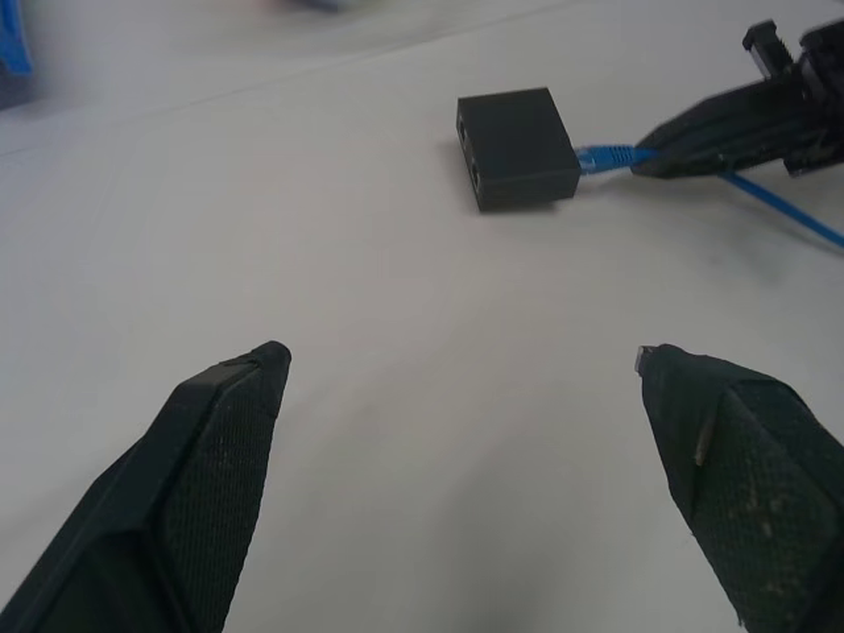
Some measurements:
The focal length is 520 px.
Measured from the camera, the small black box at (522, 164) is 229 mm away.
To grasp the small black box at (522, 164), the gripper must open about 48 mm.
